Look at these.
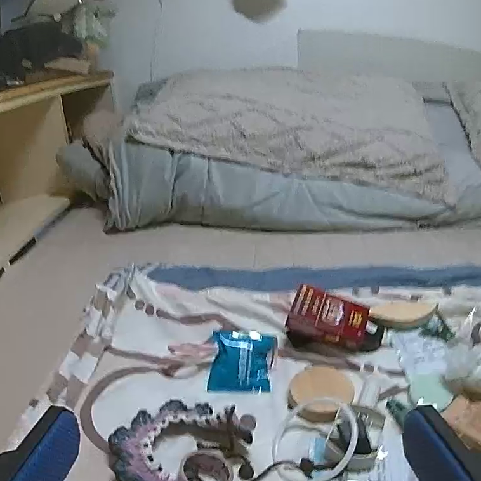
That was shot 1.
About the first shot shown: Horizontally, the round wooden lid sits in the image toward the right.
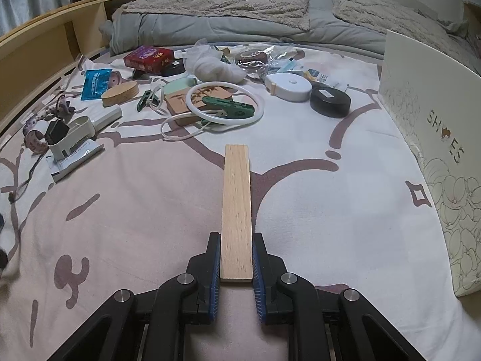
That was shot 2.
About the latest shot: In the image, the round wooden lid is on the left.
